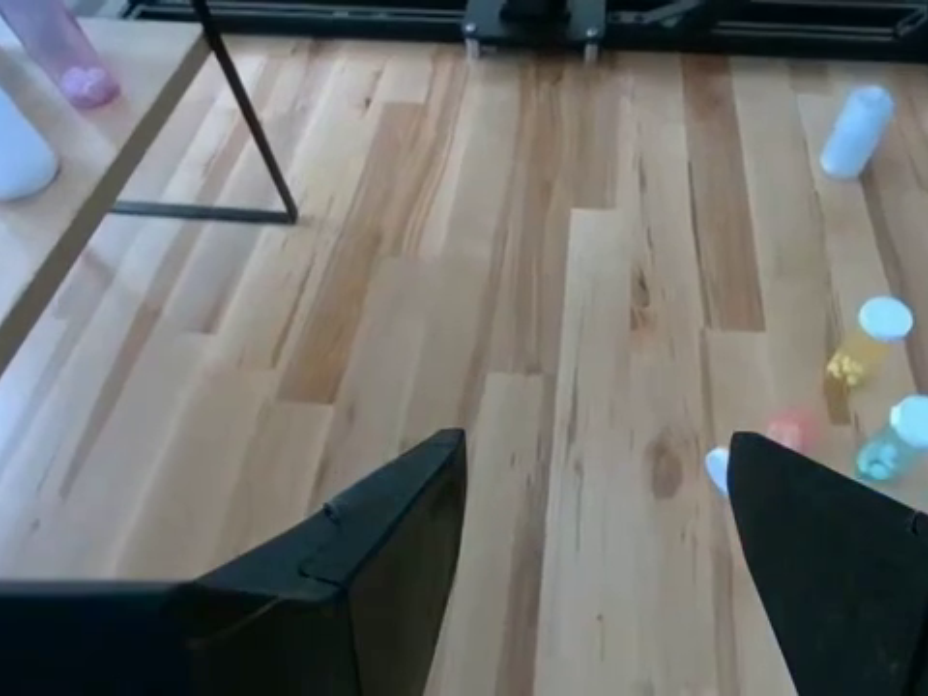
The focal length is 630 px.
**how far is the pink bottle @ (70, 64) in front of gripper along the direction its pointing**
about 21.9 centimeters

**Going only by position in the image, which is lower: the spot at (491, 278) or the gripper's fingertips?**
the gripper's fingertips

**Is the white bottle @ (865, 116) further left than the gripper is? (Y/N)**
N

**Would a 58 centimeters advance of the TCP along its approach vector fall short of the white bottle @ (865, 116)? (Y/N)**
N

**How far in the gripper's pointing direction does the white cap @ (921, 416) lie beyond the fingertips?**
about 18.0 centimeters

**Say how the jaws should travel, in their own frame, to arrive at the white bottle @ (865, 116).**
right: 20.9 centimeters, then up: 6.3 centimeters, then forward: 37.4 centimeters

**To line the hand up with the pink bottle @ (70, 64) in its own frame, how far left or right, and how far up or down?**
left: 23.6 centimeters, then up: 8.3 centimeters

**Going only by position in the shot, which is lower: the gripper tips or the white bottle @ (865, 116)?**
the gripper tips

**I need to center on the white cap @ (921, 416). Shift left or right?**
right

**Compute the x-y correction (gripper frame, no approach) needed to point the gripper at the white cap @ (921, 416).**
right: 17.0 centimeters, then down: 7.8 centimeters

